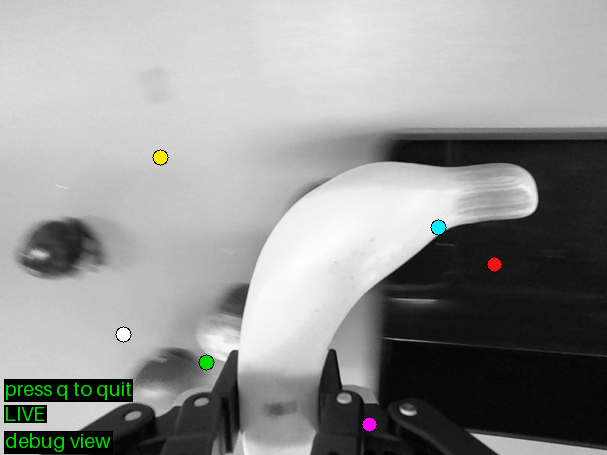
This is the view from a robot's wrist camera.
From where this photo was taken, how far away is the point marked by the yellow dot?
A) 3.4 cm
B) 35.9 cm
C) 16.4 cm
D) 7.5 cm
B
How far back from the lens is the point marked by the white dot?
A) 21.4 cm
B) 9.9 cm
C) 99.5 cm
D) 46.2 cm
D
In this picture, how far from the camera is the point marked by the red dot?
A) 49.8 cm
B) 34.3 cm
B
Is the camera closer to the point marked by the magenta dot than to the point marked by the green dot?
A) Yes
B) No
A
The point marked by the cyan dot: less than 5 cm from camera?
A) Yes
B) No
B
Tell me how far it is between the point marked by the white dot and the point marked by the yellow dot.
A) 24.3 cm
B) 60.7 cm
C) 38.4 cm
A
